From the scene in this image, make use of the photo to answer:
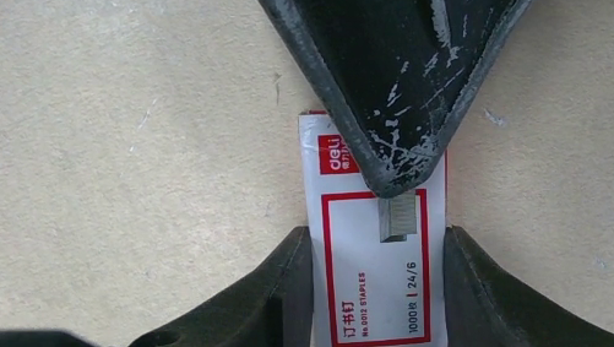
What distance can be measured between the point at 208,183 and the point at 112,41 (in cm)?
4.5

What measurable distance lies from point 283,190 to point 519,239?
0.230 ft

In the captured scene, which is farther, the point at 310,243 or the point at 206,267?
the point at 206,267

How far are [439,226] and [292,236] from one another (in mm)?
38

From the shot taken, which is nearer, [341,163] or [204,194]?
[341,163]

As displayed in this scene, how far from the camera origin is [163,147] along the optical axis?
154mm

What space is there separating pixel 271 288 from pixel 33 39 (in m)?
0.102

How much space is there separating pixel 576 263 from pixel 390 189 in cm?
7.6

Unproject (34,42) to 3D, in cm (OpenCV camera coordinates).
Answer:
(-7.1, -3.5, 15.3)

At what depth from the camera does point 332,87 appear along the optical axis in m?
0.090

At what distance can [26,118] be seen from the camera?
157mm

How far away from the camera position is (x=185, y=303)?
162 millimetres

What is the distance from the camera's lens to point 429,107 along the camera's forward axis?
3.87 inches

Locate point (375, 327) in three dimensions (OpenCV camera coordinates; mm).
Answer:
(19, 41, 141)

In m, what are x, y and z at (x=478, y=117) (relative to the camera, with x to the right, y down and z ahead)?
(0.048, -0.016, 0.144)

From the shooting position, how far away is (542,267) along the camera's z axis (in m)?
0.150

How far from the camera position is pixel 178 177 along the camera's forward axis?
156 millimetres

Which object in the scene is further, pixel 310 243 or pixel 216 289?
pixel 216 289

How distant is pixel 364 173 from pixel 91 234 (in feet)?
0.298

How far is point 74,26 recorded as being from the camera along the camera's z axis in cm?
15.1

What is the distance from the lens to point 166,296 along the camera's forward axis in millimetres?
162
